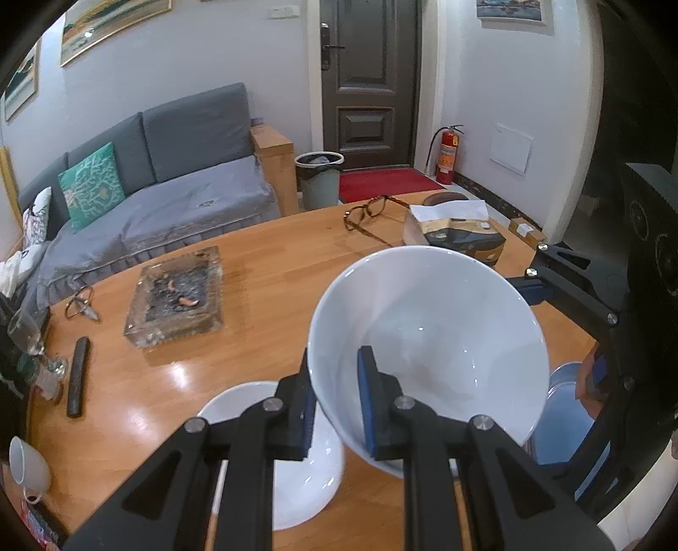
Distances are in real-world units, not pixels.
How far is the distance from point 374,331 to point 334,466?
10.8 centimetres

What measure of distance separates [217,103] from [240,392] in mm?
1445

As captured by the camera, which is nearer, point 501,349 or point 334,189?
point 501,349

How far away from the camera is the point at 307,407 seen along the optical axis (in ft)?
0.276

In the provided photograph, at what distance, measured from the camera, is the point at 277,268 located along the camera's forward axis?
405 millimetres

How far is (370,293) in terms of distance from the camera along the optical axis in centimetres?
14.0

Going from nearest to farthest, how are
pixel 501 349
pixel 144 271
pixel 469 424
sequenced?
pixel 469 424 < pixel 501 349 < pixel 144 271

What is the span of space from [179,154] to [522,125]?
205.9 centimetres

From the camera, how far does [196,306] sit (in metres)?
0.333

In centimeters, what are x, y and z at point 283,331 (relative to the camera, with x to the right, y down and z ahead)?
(-6.9, 5.6, 31.8)

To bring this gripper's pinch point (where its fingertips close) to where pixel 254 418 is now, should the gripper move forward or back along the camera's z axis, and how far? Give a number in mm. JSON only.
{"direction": "back", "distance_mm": 57}

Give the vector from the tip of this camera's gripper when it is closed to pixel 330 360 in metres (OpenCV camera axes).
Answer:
(-0.003, -0.001, -0.017)

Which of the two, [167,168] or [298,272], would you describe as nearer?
[298,272]

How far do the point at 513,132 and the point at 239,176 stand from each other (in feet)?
5.507

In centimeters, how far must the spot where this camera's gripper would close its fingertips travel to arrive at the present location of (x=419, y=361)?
5.7

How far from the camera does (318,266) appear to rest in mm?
408

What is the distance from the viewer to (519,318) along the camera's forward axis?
11.7 centimetres

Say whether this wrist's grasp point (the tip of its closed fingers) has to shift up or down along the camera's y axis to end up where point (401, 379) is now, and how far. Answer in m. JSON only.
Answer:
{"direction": "down", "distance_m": 0.021}

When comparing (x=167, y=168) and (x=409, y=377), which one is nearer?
(x=409, y=377)

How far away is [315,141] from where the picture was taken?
1501mm

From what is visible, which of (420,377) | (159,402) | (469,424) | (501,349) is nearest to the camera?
(469,424)

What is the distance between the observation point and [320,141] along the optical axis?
1.512 m

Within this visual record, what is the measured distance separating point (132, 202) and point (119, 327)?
1.059 metres

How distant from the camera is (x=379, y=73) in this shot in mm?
1452

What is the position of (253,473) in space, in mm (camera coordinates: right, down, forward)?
(-22, 48, 51)

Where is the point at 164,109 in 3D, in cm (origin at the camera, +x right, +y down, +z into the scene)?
(-92.2, -94.1, 89.4)

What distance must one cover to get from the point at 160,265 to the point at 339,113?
1782 mm
